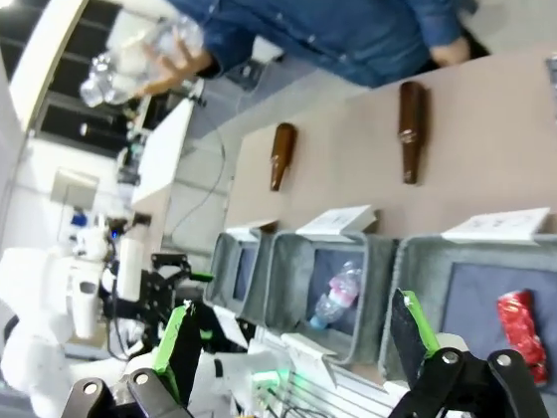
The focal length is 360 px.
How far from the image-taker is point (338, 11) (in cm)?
56.4

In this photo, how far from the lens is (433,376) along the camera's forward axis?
0.286 feet

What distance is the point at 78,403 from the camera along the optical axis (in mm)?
82

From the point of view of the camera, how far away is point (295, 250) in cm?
77.7

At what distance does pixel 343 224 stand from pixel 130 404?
1.734 feet

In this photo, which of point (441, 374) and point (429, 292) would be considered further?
point (429, 292)

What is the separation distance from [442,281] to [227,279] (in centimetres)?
65.0

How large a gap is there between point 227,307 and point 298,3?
76.5 cm

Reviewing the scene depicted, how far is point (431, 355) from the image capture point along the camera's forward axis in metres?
0.100

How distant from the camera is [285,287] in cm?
78.5

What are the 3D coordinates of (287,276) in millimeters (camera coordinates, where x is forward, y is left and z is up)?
(786, -21, -147)

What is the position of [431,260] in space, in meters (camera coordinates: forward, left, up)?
(0.487, -0.219, -0.072)

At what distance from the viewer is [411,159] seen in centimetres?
56.9

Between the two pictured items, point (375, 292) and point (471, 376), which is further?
point (375, 292)

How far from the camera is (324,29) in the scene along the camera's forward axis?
604mm

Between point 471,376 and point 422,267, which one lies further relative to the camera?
point 422,267

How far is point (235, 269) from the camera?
0.999 metres

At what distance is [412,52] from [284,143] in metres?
0.399

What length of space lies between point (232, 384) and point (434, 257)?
25.49 inches

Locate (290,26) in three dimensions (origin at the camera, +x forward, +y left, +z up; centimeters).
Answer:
(62.0, -2.4, 34.1)

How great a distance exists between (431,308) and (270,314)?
384mm
